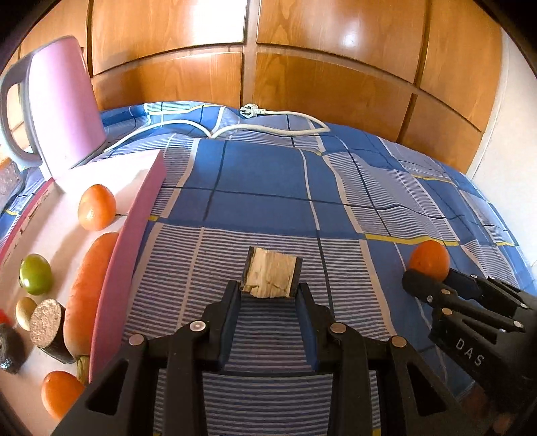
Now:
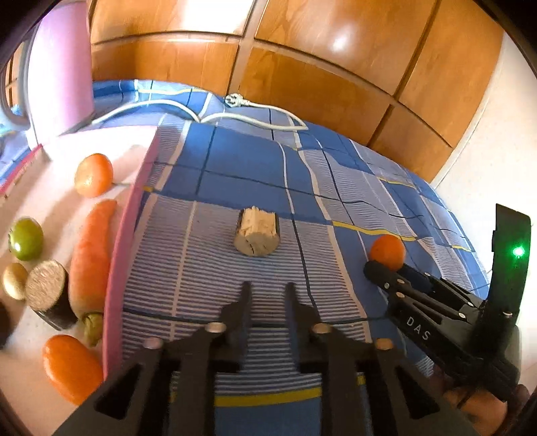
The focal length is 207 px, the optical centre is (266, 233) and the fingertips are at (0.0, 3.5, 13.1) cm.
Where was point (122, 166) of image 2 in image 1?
[129, 194]
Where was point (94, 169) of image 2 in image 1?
[94, 202]
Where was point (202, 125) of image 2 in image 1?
[212, 141]
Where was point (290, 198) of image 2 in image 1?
[315, 211]
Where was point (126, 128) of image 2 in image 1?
[132, 155]
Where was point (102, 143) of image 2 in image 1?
[108, 172]
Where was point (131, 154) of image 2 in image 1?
[137, 181]
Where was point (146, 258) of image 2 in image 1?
[147, 295]
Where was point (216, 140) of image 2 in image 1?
[228, 155]
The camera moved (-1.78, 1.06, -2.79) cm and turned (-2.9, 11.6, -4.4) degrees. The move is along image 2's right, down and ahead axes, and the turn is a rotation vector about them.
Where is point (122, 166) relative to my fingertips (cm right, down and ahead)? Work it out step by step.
Same point in image 1: (129, 194)
Lens distortion: too large to triangulate
Depth ≈ 16.5 cm
Right of the camera ≈ -14.7 cm
Down from the camera ≈ -6.9 cm
From the fingertips = (right, down, depth) − fingertips = (-14.7, -6.9, 16.5) − (0.0, 3.5, 13.1) = (-14.7, -10.4, 3.4) cm
Between the fingers? no
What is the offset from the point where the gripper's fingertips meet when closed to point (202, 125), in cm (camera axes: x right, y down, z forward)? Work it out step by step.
Same point in image 1: (212, 141)
Lens distortion: too large to triangulate
Depth ≈ 23.5 cm
Right of the camera ≈ -8.4 cm
Down from the camera ≈ -14.2 cm
From the fingertips = (right, down, depth) − fingertips = (-8.4, -14.2, 23.5) − (0.0, 3.5, 13.1) = (-8.4, -17.7, 10.4) cm
Between the fingers? no
